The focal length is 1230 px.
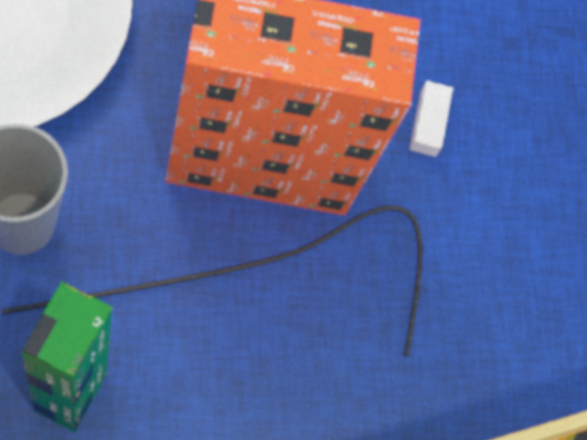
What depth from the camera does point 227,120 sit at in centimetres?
84.9

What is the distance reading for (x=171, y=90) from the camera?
1.00 meters

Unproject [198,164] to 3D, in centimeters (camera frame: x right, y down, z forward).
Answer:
(-7.1, -4.2, 92.8)

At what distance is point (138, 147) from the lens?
97.8 centimetres

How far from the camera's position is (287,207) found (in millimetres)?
981

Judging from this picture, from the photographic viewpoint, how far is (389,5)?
1058 mm

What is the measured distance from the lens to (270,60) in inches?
30.95

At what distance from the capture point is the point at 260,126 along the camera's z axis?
851 millimetres

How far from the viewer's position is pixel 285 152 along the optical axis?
0.89 meters

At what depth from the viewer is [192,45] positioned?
781mm
